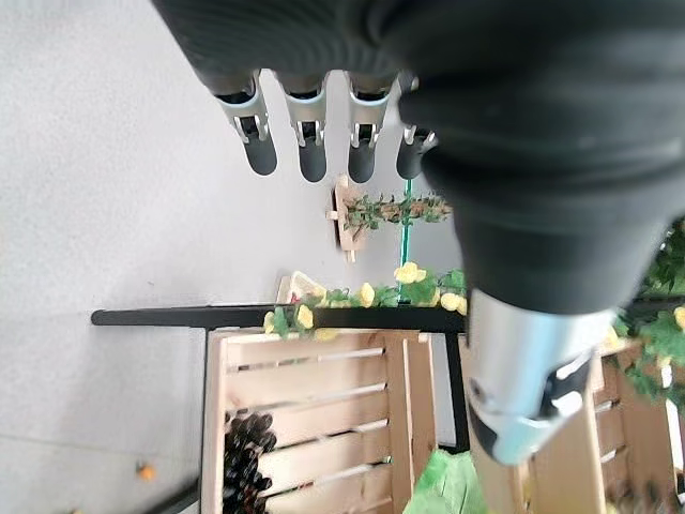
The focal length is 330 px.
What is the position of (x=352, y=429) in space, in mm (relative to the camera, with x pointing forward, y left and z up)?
(493, -2, -223)

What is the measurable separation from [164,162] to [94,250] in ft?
0.806

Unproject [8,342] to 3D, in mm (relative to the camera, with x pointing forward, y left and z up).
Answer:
(512, 530, -98)

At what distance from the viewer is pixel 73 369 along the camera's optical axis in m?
0.572

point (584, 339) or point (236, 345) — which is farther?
point (236, 345)

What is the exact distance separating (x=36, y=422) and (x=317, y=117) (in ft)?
2.221

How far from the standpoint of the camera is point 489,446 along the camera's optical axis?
3.65 inches

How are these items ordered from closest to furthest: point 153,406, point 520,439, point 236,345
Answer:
point 520,439, point 236,345, point 153,406

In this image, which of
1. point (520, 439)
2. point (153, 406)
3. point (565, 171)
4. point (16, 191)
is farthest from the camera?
point (153, 406)

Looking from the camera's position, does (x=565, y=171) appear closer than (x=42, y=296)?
Yes

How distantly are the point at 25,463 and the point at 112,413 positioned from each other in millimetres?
129

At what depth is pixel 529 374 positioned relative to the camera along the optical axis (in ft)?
0.240

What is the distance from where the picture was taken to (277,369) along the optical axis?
436mm

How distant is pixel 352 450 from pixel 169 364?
0.437 meters

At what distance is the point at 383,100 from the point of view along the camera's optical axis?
14.2 centimetres

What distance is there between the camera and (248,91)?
0.121 meters

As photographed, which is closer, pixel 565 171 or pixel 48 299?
pixel 565 171

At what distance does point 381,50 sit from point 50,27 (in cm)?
88.1

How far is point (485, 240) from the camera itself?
63mm

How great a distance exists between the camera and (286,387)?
1.459ft

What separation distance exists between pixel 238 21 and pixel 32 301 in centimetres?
69.2

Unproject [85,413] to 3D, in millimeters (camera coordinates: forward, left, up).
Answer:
(577, 459, -233)

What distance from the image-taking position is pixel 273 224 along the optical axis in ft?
3.132
